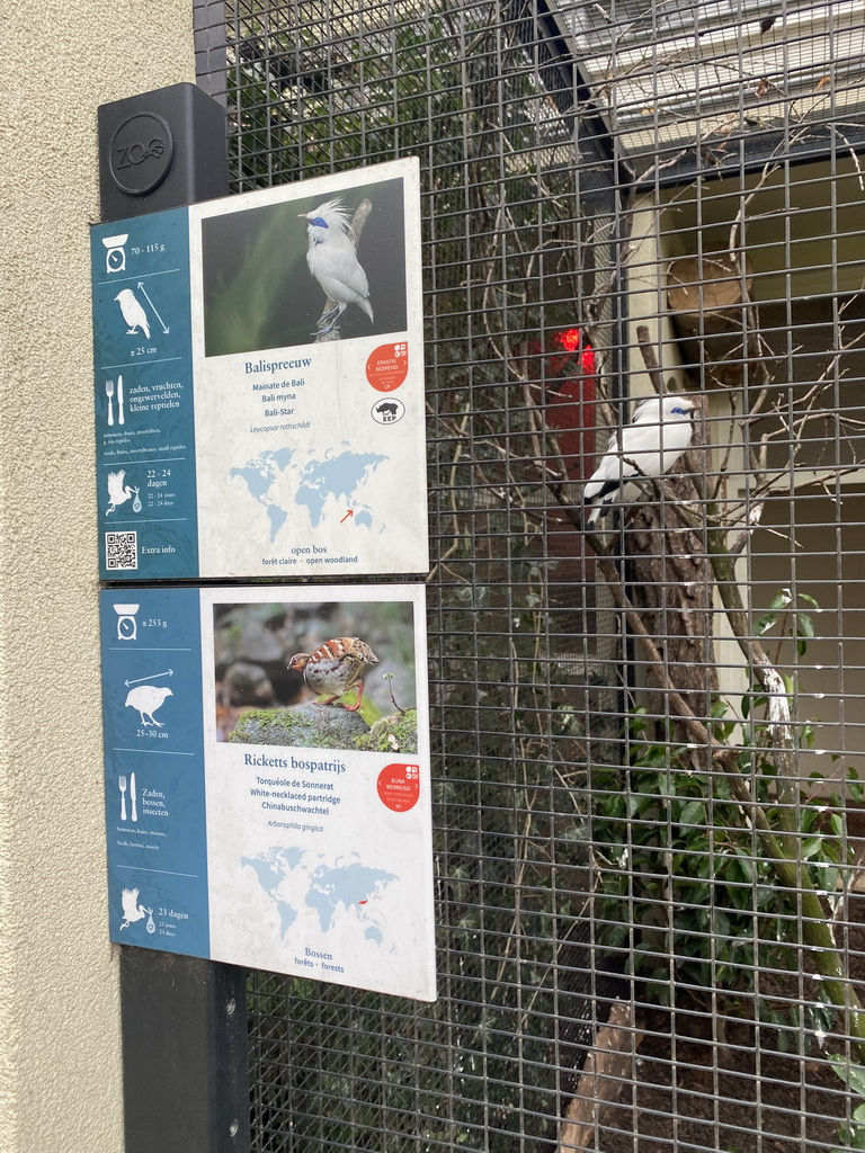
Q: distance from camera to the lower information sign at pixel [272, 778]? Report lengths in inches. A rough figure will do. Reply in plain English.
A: Roughly 30 inches.
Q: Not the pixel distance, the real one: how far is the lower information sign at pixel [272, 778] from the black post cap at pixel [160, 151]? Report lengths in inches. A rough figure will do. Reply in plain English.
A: approx 19 inches
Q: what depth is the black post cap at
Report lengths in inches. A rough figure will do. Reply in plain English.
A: It's 32 inches away.
